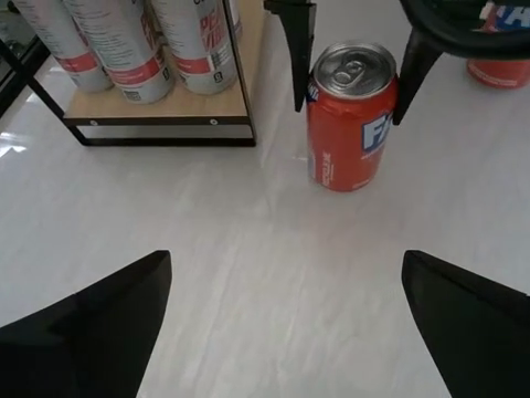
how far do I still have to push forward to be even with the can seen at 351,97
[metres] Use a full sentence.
To be level with the can seen at 351,97, the gripper must still advance 0.132 metres.
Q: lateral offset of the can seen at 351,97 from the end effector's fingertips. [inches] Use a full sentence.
Seen from the wrist camera, the can seen at 351,97 is offset from the fingertips by 2.0 inches to the right.
